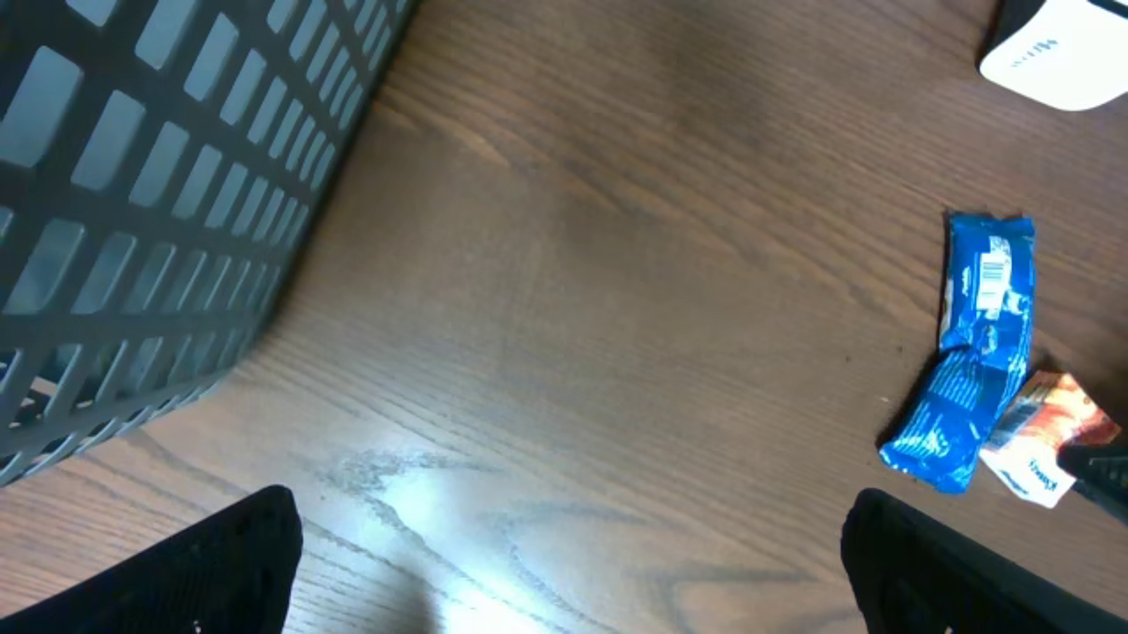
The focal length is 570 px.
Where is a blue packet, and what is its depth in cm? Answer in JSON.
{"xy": [977, 375], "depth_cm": 36.7}
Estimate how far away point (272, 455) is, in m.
0.352
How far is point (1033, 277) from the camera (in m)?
0.368
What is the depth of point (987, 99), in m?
0.397
